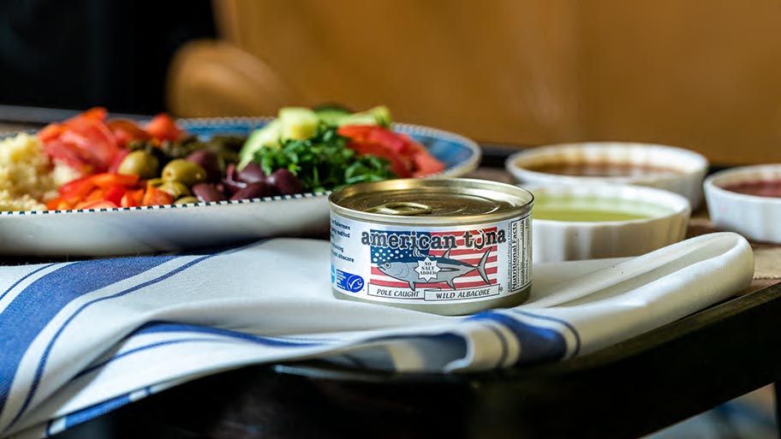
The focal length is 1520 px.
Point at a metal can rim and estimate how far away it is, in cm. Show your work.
Location: (434, 183)
Endpoints: (328, 200), (533, 200)
Span in the image = 533 - 328 = 205 px
Physical span ≈ 8.5 cm
Depth = focal length · physical span / span in the image = 1520 · 8.5 / 205 = 63.0 cm
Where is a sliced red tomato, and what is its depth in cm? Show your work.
Location: (392, 150)
Endpoints: (340, 127), (441, 170)
Span in the image = √((441 - 340)² + (170 - 127)²) = 110 px
Physical span ≈ 6.0 cm
Depth = focal length · physical span / span in the image = 1520 · 6.0 / 110 = 82.9 cm
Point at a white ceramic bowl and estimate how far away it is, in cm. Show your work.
Location: (615, 154)
Endpoints: (507, 159), (706, 171)
Span in the image = √((706 - 507)² + (171 - 159)²) = 199 px
Physical span ≈ 11.3 cm
Depth = focal length · physical span / span in the image = 1520 · 11.3 / 199 = 86.3 cm
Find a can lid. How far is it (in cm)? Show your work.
Location: (432, 200)
Endpoints: (329, 198), (533, 198)
Span in the image = 533 - 329 = 204 px
Physical span ≈ 8.5 cm
Depth = focal length · physical span / span in the image = 1520 · 8.5 / 204 = 63.3 cm
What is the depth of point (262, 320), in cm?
58.4
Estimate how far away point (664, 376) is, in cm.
57.5
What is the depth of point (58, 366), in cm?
57.4
